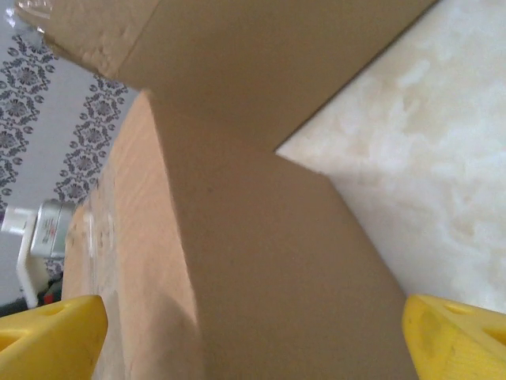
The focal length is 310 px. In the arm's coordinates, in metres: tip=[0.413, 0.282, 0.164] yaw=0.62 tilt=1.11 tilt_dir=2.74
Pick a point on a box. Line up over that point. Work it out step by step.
Box: at (262, 261)
Where the gripper would land: (431, 319)
Offset right in the picture ≈ -0.018 m
Offset up in the picture ≈ 0.021 m
Picture right, in the arm's axes = (cos(yaw), sin(yaw)) = (cos(0.62), sin(0.62)) = (0.814, 0.581)
Picture up, in the arm's axes = (-sin(yaw), cos(yaw)) = (-0.581, 0.814)
Move = offset right * picture right + offset up * picture up = -0.018 * (0.814, 0.581) + 0.021 * (-0.581, 0.814) = (-0.027, 0.007) m
New position = tip + move = (0.413, 0.282) + (-0.027, 0.007) = (0.386, 0.289) m
Distance to move = sqrt((-0.027)^2 + 0.007^2) = 0.028 m
Lined up before moving (within 0.02 m)? 0.028 >= 0.02, so no
